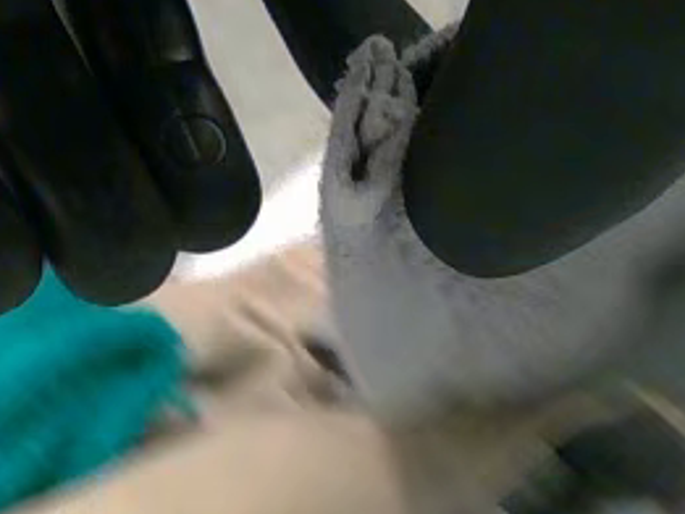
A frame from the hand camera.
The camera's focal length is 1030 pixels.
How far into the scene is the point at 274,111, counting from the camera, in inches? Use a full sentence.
From where the picture was taken, the point at 274,111 is about 26.3 in away.
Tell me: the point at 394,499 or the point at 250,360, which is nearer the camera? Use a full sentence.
The point at 394,499 and the point at 250,360 differ in depth, and the closer of them is the point at 394,499.
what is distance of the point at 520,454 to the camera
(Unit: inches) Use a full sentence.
The scene depth at the point at 520,454 is 9.6 in.
